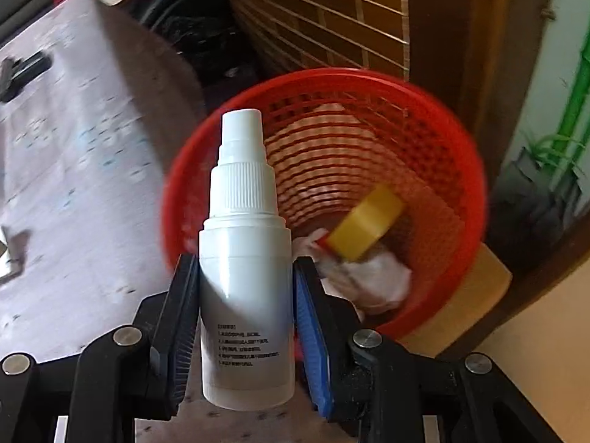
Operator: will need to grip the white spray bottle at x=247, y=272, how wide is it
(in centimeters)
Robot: Around 2.8 centimeters across.
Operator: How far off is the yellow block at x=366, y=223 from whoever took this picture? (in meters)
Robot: The yellow block at x=366, y=223 sits about 0.292 meters away.
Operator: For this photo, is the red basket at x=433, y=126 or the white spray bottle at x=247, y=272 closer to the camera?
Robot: I'd say the white spray bottle.
